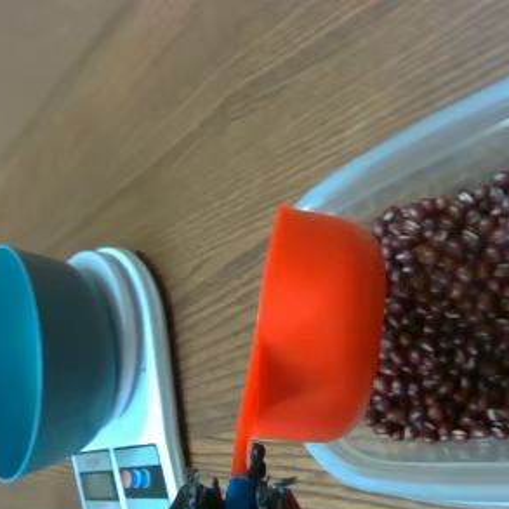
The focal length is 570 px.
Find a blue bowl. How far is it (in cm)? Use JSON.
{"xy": [40, 336], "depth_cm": 33.9}
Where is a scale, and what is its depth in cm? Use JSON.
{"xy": [129, 462], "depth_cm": 42.3}
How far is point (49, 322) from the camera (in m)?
0.35
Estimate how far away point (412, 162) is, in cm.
19.2
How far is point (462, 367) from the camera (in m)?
0.21
